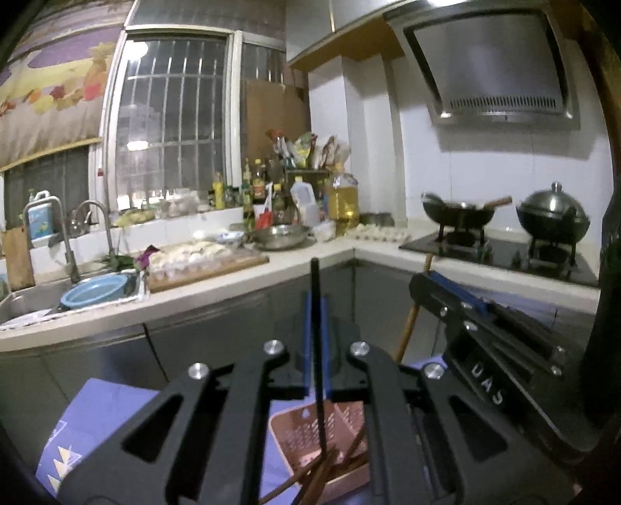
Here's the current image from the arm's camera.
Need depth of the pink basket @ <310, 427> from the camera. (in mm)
About 229 mm.

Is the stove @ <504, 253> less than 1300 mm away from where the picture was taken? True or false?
True.

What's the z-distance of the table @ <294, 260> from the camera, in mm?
About 788 mm.

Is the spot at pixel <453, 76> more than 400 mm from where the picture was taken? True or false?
True.

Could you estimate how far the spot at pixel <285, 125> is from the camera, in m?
About 1.318 m.

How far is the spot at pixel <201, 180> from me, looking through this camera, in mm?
About 1210 mm.

